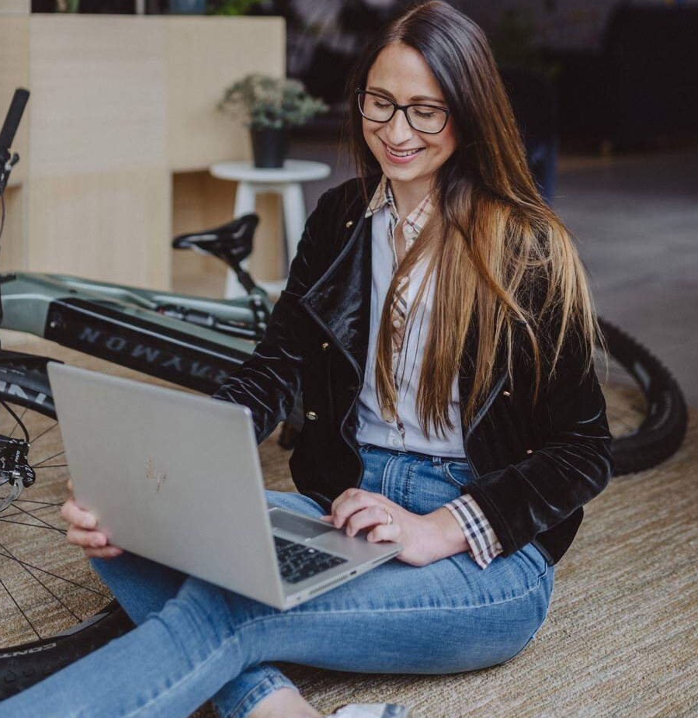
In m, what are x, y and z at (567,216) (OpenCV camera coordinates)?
(1.15, -0.75, 5.89)

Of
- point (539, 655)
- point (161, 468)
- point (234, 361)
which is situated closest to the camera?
point (161, 468)

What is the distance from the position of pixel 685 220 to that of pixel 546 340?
15.7 ft

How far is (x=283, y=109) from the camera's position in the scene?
3.86 meters

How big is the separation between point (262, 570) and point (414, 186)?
60 centimetres

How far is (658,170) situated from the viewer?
25.7 feet

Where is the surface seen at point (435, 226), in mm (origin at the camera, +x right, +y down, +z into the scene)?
(113, -174, 1477)

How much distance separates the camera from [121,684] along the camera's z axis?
46.8 inches

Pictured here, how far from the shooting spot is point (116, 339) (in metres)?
2.19

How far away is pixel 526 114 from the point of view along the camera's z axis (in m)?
3.20

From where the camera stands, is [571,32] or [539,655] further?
[571,32]

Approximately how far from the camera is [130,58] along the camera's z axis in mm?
3592

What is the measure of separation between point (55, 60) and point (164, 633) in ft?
8.38

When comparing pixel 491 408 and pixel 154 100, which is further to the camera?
pixel 154 100

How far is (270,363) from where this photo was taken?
5.22 feet

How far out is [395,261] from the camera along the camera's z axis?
153cm

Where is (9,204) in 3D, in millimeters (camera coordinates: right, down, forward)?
(-1044, -475, 3442)

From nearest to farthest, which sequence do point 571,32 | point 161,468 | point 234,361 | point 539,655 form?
point 161,468 < point 539,655 < point 234,361 < point 571,32

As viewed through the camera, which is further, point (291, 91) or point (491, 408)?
point (291, 91)

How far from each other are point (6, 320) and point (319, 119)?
8.34 m

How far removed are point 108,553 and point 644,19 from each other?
26.4ft

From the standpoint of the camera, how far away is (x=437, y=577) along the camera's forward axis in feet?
4.54

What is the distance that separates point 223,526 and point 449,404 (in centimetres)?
43
